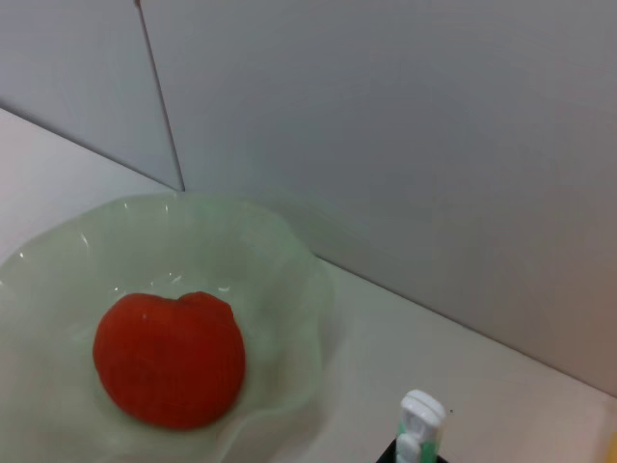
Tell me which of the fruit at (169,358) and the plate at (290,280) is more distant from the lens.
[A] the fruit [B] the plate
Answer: B
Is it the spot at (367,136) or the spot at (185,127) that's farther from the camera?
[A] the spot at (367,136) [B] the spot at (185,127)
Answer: B
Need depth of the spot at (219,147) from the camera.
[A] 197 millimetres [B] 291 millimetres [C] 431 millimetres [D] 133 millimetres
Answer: C
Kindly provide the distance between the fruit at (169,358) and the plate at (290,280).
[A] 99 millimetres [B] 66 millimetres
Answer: A
